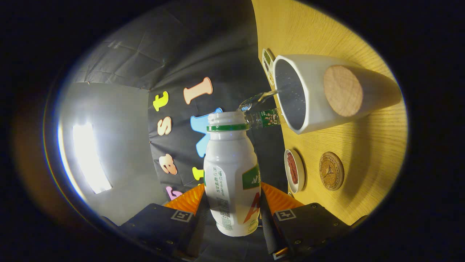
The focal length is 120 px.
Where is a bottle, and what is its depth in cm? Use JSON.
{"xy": [231, 174], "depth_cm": 8.8}
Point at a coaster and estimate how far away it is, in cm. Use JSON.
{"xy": [331, 171], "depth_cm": 15.4}
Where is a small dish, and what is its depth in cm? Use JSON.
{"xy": [294, 171], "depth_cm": 32.9}
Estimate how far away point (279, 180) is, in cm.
70.8
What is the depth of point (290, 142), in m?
0.43
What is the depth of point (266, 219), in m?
0.07
